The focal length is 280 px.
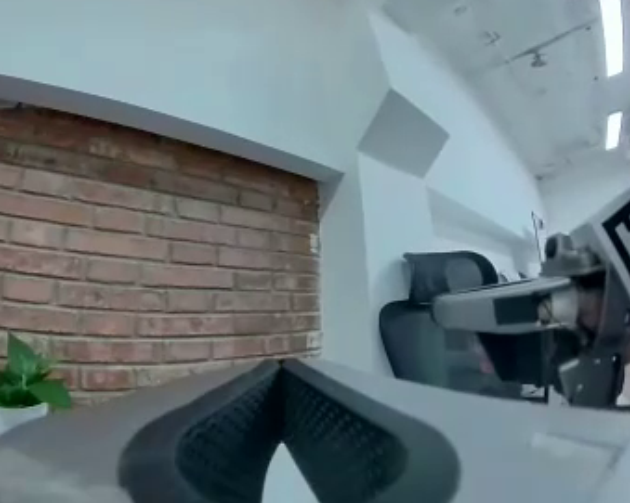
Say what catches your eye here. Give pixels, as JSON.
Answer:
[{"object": "brick wall", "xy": [4, 238]}]

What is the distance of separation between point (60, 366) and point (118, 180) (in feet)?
1.43

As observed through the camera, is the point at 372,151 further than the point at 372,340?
Yes

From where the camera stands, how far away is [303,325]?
845mm

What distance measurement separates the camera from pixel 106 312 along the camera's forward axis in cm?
50.2

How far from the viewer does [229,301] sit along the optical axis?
2.292ft

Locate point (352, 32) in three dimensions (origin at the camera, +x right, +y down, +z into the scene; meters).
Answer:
(0.161, -0.784, 0.840)

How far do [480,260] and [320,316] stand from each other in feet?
1.79

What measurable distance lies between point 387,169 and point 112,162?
2.692 ft

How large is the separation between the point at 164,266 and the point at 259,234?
0.28 meters

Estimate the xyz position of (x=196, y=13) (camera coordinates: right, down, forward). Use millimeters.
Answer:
(-314, -665, 569)

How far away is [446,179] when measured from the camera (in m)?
1.28

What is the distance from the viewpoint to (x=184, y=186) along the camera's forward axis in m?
0.65

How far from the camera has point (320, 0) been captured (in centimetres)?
95.4

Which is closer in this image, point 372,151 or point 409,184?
point 372,151

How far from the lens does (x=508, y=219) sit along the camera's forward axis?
1.91 meters

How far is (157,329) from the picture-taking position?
57.0 cm

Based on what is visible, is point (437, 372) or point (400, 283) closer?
point (437, 372)
